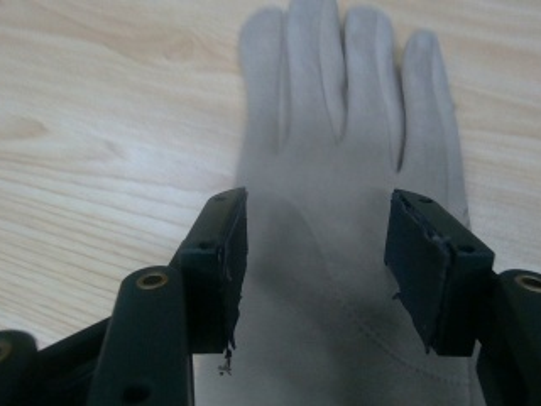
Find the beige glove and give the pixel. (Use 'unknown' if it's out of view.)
(347, 210)
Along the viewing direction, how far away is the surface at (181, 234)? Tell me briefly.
Maybe 136 millimetres.
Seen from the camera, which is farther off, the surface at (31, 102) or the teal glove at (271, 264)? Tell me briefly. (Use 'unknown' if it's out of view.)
unknown
